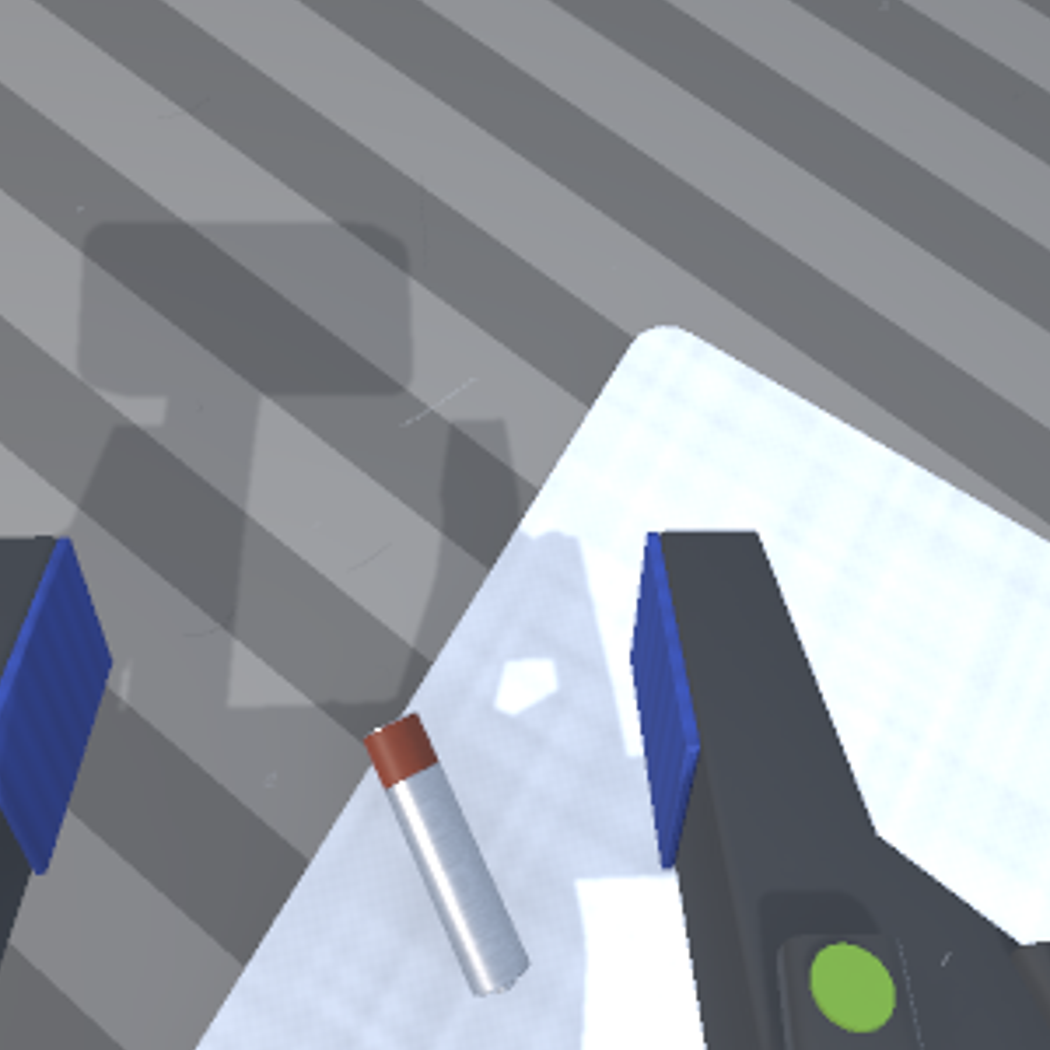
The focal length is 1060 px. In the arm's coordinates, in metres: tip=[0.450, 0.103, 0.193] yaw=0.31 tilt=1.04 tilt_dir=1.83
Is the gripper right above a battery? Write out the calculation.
Battery: pixel (446, 855)
Spot straight below the gripper: (370, 696)
Offset right in the image ≈ 0.013 m
Offset up in the image ≈ -0.026 m
Image right, in the arm's axes = (cos(yaw), sin(yaw)) = (cos(0.31), sin(0.31)) = (0.952, 0.305)
Image up, in the arm's axes = (-sin(yaw), cos(yaw)) = (-0.305, 0.952)
Move = offset right × image right + offset up × image up = 0.013 × (0.952, 0.305) + (-0.026) × (-0.305, 0.952) = (0.020, -0.021) m
Target = tip + move = (0.450, 0.103) + (0.020, -0.021) = (0.470, 0.082) m
Distance to move = √(0.020² + (-0.021)²) = 0.029 m
Lined up (within 0.02 m)? 0.029 ≥ 0.02, so no
